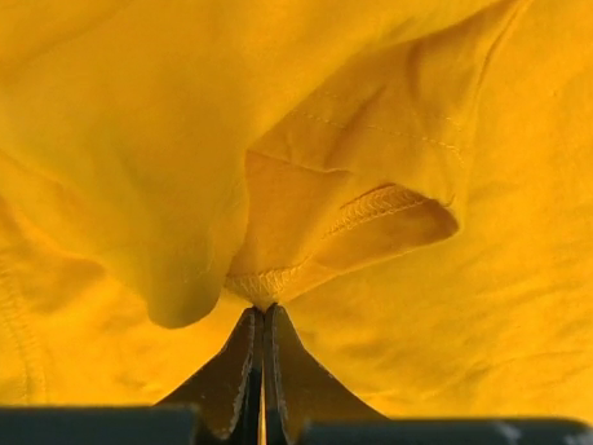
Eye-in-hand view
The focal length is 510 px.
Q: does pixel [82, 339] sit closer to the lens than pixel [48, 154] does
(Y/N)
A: N.
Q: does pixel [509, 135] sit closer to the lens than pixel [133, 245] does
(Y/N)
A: N.
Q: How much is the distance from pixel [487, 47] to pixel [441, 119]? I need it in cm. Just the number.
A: 2.7
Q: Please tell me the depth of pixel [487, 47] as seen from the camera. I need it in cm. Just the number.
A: 15.9
